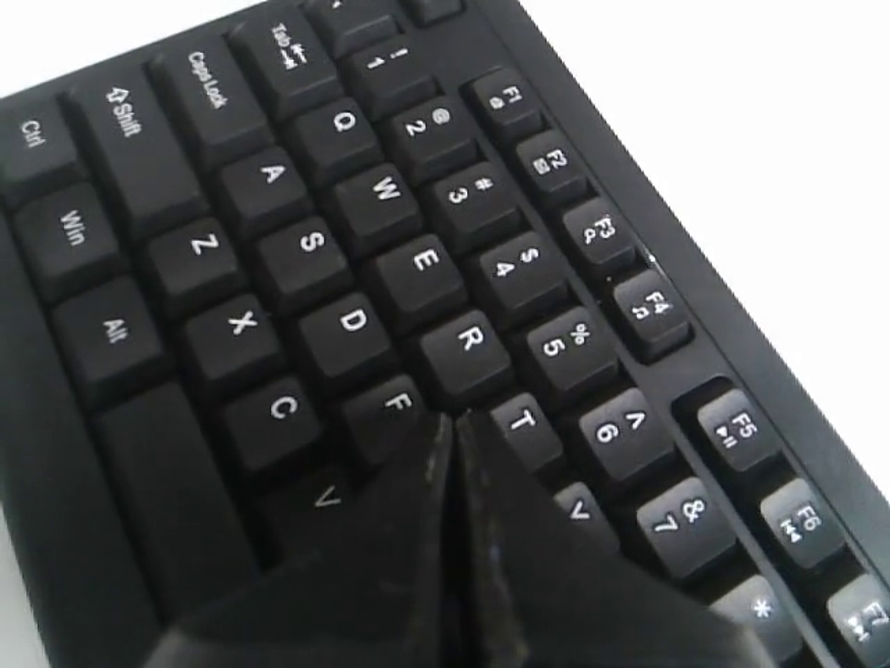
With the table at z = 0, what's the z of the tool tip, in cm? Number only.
2.5
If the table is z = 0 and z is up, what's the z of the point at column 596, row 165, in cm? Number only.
2.1
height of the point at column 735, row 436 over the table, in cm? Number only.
2.3
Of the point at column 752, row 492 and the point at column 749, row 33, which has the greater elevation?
point at column 752, row 492
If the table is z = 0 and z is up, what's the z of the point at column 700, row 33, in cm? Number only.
0.0
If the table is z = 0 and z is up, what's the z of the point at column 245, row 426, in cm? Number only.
1.9
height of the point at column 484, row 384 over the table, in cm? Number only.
2.0
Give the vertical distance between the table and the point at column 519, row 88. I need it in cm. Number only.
2.2
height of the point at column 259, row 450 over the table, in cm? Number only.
1.9
